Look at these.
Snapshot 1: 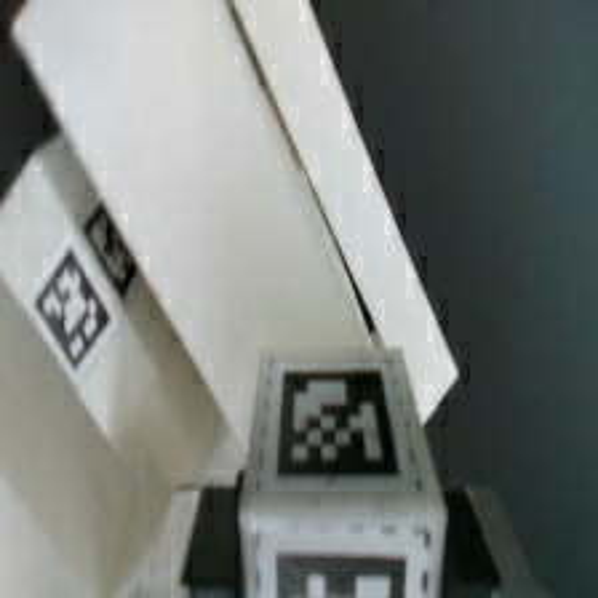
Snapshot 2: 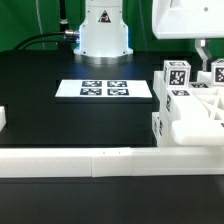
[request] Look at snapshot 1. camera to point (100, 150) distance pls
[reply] ~8.4 centimeters
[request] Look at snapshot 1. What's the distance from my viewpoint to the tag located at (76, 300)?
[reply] ~16.3 centimeters
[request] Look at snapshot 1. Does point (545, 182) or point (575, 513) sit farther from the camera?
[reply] point (575, 513)
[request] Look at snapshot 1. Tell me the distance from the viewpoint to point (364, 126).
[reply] ~19.3 centimeters
